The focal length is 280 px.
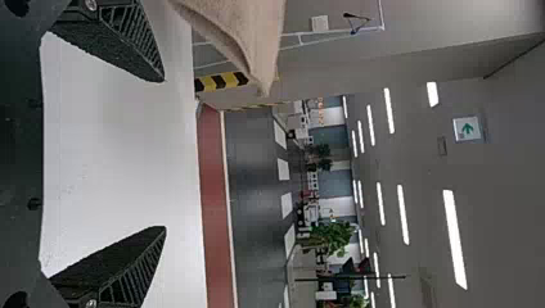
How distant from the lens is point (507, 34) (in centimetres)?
191.1

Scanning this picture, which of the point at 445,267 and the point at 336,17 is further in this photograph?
the point at 445,267

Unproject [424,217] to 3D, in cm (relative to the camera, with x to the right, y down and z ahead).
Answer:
(255.6, 112.0, 478.4)

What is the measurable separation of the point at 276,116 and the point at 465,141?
4.737m

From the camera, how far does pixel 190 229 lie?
1.808ft

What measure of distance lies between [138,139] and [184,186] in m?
0.153

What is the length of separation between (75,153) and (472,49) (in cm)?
252.7

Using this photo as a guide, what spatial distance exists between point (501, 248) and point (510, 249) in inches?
5.42

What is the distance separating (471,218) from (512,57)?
6.162ft

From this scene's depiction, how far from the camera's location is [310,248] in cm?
857.0

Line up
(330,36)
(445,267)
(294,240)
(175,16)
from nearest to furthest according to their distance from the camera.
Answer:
1. (175,16)
2. (330,36)
3. (445,267)
4. (294,240)

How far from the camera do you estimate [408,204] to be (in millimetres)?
5689

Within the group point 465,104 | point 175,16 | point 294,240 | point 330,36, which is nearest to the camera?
point 175,16

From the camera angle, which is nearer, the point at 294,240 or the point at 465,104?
the point at 465,104

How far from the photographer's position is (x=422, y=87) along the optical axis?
170.41 inches

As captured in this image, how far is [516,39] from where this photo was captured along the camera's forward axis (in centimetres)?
194.1

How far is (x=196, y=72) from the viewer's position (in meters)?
2.289

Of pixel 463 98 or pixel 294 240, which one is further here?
pixel 294 240

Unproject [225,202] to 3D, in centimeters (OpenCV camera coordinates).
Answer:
(-55.6, 53.9, 304.2)

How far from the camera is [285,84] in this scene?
94.80 inches

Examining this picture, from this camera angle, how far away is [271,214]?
18.431 ft

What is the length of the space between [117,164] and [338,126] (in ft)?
33.427

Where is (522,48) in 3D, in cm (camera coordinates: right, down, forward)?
(183.8, -78.4, 207.1)
